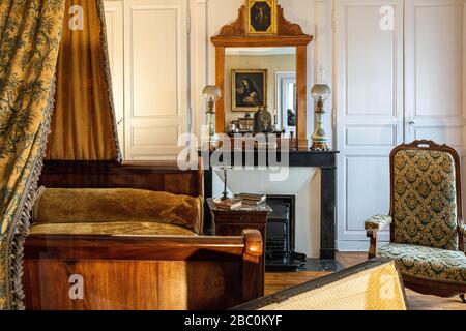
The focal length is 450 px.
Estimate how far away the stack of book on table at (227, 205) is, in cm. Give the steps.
Endpoints: (214, 203), (241, 204)
True span ≈ 19.6 cm
Span in the image = √((241 − 214)² + (204 − 203)²) = 27 px
Distance = focal length × true span ÷ span in the image = 450 × 19.6 ÷ 27 = 326.7 cm
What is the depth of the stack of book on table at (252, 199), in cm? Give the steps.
Endpoints: (234, 197), (265, 200)
True span ≈ 23.2 cm
Span in the image = √((265 − 234)² + (200 − 197)²) = 31 px
Distance = focal length × true span ÷ span in the image = 450 × 23.2 ÷ 31 = 336.8 cm
